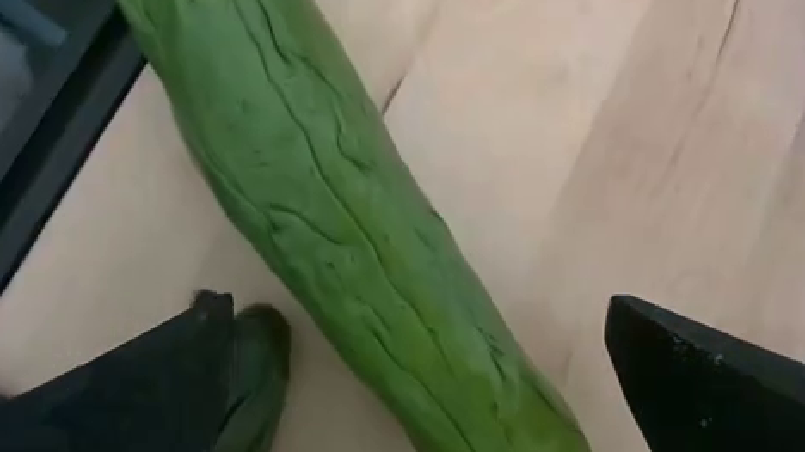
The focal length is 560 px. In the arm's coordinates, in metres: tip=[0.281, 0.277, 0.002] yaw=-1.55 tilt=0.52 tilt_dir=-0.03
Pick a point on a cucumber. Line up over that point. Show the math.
Cucumber: pixel (332, 200)
Going straight down, the gripper lands at: (432, 314)
Error right in the picture ≈ -0.019 m
Error up in the picture ≈ 0.020 m
Picture right, in the arm's axes = (cos(yaw), sin(yaw)) = (cos(-1.55), sin(-1.55)) = (0.021, -1.000)
Picture up, in the arm's axes = (-sin(yaw), cos(yaw)) = (1.000, 0.021)
Move = error right * picture right + error up * picture up = -0.019 * (0.021, -1.000) + 0.020 * (1.000, 0.021) = (0.020, 0.019) m
Target = tip + move = (0.281, 0.277) + (0.020, 0.019) = (0.301, 0.296) m
Length of the move = sqrt(0.020^2 + 0.019^2) = 0.028 m
Lined up before moving (within 0.02 m)? 0.028 >= 0.02, so no
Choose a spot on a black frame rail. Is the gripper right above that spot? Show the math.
Black frame rail: pixel (6, 234)
Going straight down, the gripper lands at: (432, 314)
Error right in the picture ≈ -0.092 m
Error up in the picture ≈ 0.017 m
Picture right, in the arm's axes = (cos(yaw), sin(yaw)) = (cos(-1.55), sin(-1.55)) = (0.021, -1.000)
Picture up, in the arm's axes = (-sin(yaw), cos(yaw)) = (1.000, 0.021)
Move = error right * picture right + error up * picture up = -0.092 * (0.021, -1.000) + 0.017 * (1.000, 0.021) = (0.015, 0.092) m
Target = tip + move = (0.281, 0.277) + (0.015, 0.092) = (0.296, 0.369) m
Length of the move = sqrt(0.015^2 + 0.092^2) = 0.093 m
Lined up (within 0.02 m)? 0.093 >= 0.02, so no
